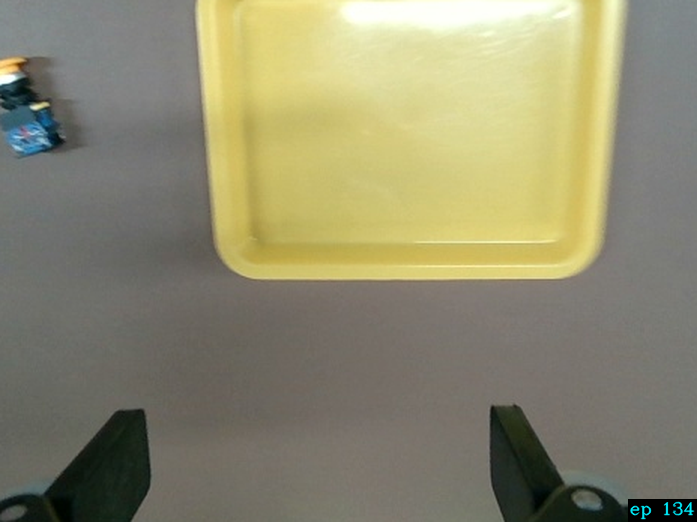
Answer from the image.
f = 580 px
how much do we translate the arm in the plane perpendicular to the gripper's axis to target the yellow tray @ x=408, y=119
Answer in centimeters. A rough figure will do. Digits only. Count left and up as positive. -6, +9
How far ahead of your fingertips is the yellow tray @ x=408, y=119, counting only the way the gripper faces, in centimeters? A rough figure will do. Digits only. 35
